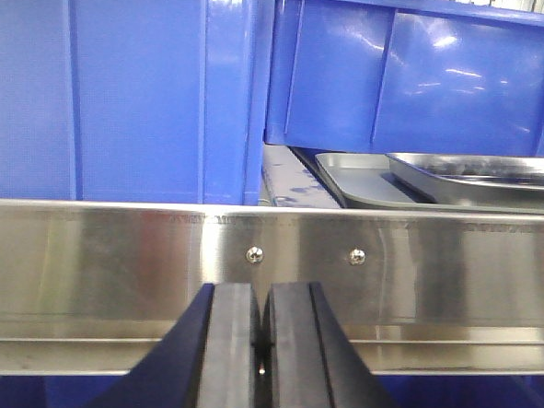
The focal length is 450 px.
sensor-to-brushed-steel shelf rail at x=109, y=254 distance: 25.0 cm
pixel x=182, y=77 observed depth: 23.4 cm
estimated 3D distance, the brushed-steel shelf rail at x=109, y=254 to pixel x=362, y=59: 34.3 cm
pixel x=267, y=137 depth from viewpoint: 50.8 cm
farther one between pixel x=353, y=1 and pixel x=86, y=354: pixel x=353, y=1
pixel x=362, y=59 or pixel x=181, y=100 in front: pixel x=181, y=100
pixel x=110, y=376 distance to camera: 26.6 cm
